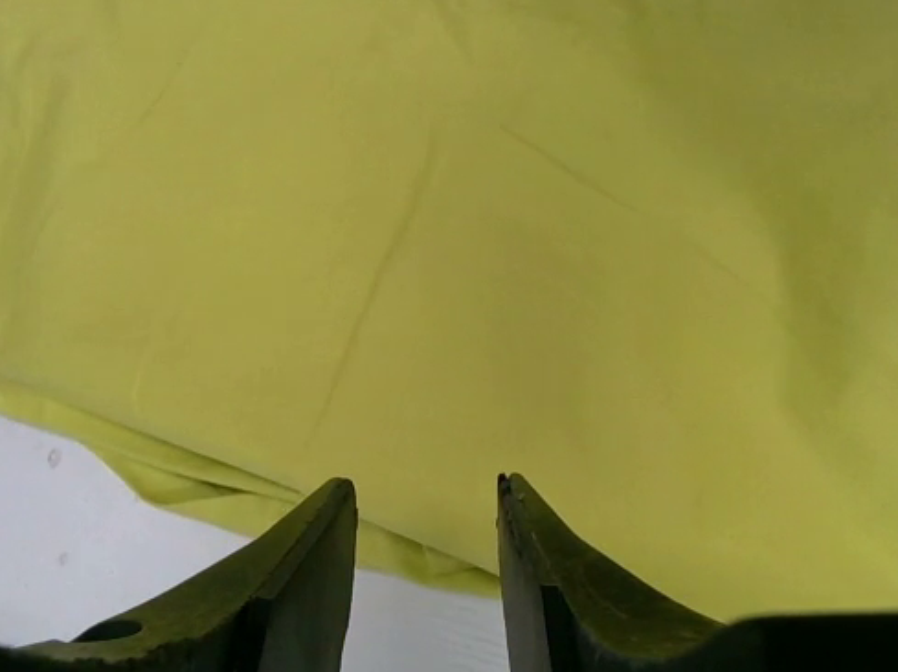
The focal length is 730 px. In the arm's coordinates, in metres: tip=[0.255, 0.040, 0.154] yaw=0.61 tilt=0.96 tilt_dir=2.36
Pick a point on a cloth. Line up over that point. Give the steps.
Cloth: pixel (595, 228)
Going straight down, the gripper lands at: (522, 469)
Offset right in the picture ≈ 0.029 m
Offset up in the picture ≈ 0.087 m
Picture right, in the arm's axes = (cos(yaw), sin(yaw)) = (cos(0.61), sin(0.61)) = (0.820, 0.573)
Picture up, in the arm's axes = (-sin(yaw), cos(yaw)) = (-0.573, 0.820)
Move = offset right · picture right + offset up · picture up = 0.029 · (0.820, 0.573) + 0.087 · (-0.573, 0.820) = (-0.026, 0.088) m
Target = tip + move = (0.255, 0.040) + (-0.026, 0.088) = (0.229, 0.128) m
Length of the move = √((-0.026)² + 0.088²) = 0.092 m
Already lined up (within 0.02 m)? 0.092 ≥ 0.02, so no
